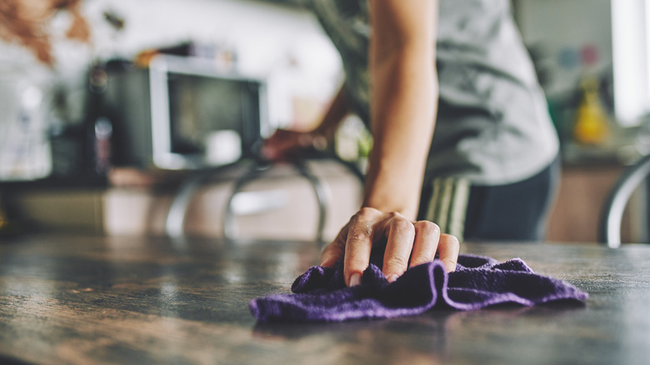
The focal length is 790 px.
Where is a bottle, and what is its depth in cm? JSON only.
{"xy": [591, 116], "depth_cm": 265.6}
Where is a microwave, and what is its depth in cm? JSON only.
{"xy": [182, 113], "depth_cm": 210.0}
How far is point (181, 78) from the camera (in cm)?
210.8
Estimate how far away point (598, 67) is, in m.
2.786
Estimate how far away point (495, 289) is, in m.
0.720
